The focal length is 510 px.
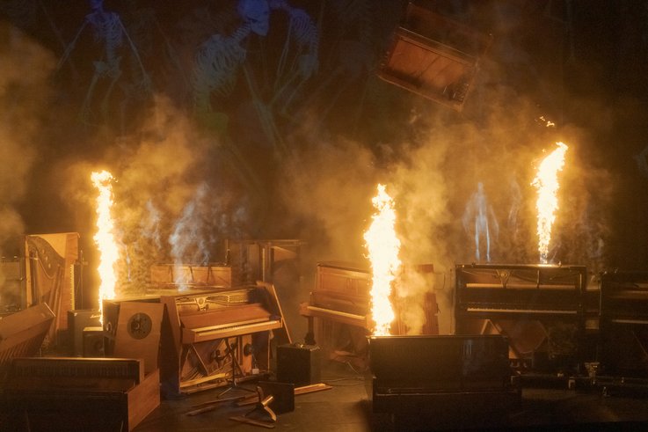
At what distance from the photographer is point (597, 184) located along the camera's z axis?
11078 millimetres

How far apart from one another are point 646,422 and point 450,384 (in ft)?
7.44

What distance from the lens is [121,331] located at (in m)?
6.80

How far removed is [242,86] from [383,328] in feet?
28.2

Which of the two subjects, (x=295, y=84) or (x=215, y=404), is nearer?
(x=215, y=404)

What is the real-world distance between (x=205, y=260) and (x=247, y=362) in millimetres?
6027

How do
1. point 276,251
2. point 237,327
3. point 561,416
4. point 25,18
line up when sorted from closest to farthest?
1. point 561,416
2. point 237,327
3. point 276,251
4. point 25,18

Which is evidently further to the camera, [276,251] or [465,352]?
[276,251]

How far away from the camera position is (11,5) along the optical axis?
12.3 meters

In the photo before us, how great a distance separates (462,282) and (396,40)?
13.3ft

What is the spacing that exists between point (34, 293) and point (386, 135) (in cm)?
848

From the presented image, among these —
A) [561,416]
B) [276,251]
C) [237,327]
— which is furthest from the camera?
[276,251]

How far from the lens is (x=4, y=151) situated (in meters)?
12.0

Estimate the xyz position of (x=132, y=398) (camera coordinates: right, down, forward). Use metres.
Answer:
(-2.19, 2.08, 5.86)

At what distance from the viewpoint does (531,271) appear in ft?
27.8

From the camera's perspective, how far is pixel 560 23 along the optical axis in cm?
1106

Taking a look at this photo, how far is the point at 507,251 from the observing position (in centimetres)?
1251

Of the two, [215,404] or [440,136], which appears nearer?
[215,404]

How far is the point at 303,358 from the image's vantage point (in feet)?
23.9

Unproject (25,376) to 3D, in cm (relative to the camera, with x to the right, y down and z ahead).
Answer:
(-358, 192, 616)

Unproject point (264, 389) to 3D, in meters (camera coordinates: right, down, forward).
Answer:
(-0.76, 2.21, 6.57)

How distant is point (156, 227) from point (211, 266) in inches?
140

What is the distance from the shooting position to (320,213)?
13.3 meters
